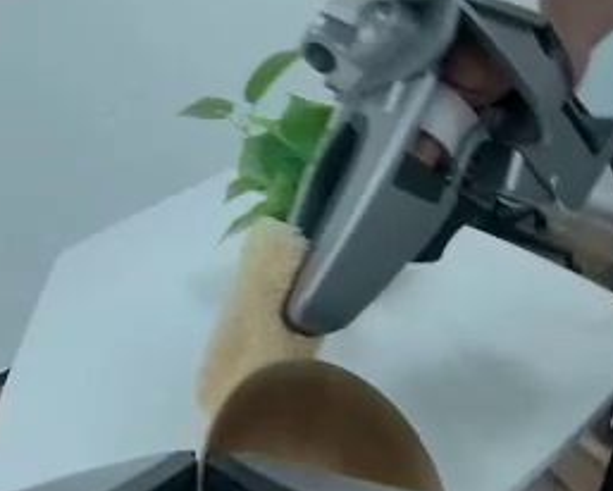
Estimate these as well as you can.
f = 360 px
Between the spot at (299, 334) and the spot at (39, 70), the one closer to the camera is the spot at (299, 334).
The spot at (404, 449) appears at a camera distance of 15.3 cm.
The spot at (82, 315) is at a depth of 45.7 cm.
Between the spot at (13, 44) and the spot at (180, 368), the object deeper in the scene is the spot at (13, 44).
Looking through the camera, the spot at (129, 132) is about 148.3 cm away.
distance from the spot at (82, 315) to the spot at (129, 132) is roughly 129.3 cm
